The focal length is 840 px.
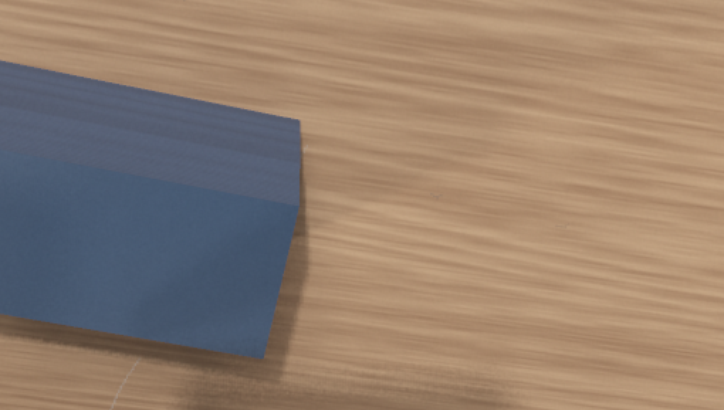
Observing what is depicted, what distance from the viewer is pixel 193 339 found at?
11.7cm

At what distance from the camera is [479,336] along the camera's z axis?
0.16 m

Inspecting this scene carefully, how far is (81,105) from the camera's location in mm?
121

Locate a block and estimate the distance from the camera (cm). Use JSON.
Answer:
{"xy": [95, 206], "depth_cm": 10.7}

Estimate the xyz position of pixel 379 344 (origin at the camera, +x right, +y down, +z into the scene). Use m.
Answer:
(0.003, 0.026, 0.158)

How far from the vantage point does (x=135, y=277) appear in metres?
0.11

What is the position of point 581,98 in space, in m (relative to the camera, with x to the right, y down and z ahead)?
(0.036, -0.017, 0.138)

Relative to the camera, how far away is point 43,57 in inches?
5.08

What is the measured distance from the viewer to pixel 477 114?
13.8cm

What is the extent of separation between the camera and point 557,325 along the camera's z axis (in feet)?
0.52

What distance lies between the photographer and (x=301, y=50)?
0.431ft
